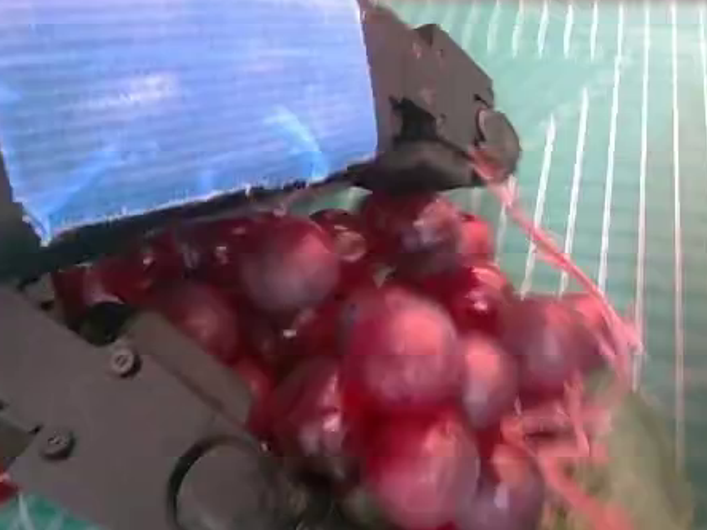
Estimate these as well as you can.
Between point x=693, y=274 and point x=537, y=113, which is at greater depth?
Point x=537, y=113
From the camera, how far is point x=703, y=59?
23.3 cm
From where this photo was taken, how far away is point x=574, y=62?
24.3 cm
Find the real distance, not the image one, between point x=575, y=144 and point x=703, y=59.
7.2 cm
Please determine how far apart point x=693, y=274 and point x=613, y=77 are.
10.0 cm
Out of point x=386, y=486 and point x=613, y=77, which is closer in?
Point x=386, y=486
